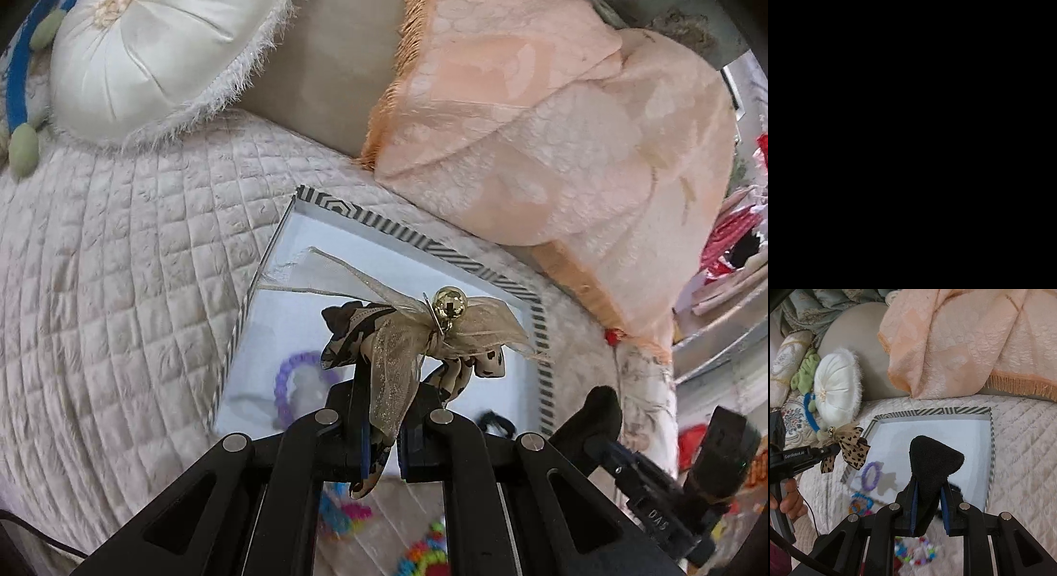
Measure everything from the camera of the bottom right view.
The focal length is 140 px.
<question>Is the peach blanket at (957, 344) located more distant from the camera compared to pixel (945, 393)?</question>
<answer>No</answer>
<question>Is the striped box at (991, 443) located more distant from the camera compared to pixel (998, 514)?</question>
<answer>Yes</answer>
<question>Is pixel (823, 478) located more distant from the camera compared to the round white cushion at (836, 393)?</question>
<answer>No</answer>
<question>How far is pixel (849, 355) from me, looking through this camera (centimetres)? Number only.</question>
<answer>45.3</answer>
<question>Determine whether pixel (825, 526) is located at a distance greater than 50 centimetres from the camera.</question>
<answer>No</answer>
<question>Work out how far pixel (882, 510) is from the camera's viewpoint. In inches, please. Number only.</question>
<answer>2.8</answer>
